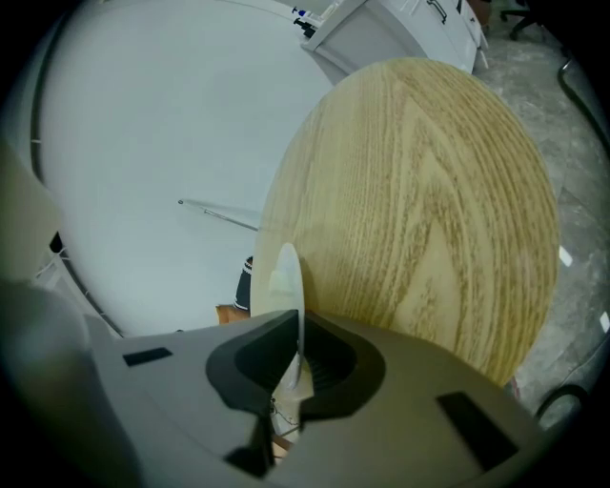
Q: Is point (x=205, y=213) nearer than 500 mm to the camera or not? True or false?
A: false
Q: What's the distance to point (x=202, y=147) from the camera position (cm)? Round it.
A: 55 cm
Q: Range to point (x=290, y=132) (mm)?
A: 637 mm
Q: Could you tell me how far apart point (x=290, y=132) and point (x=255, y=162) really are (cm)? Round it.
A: 24 cm
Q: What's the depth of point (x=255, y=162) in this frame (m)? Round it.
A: 0.68 m
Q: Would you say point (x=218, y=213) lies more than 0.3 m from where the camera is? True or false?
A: true
